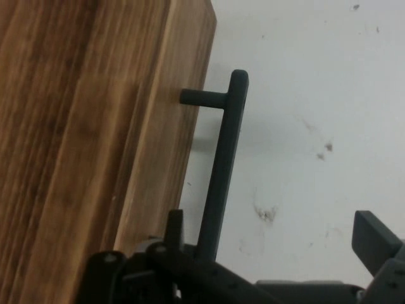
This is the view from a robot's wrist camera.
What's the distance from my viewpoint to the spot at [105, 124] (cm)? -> It's about 26.6 cm away.
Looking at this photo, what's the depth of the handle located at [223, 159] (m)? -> The handle located at [223, 159] sits about 0.311 m away.
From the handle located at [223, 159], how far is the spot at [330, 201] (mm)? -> 115 mm
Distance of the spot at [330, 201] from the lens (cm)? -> Looks like 35.2 cm.
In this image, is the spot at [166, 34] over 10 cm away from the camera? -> yes
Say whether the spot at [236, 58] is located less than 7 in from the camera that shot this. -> no
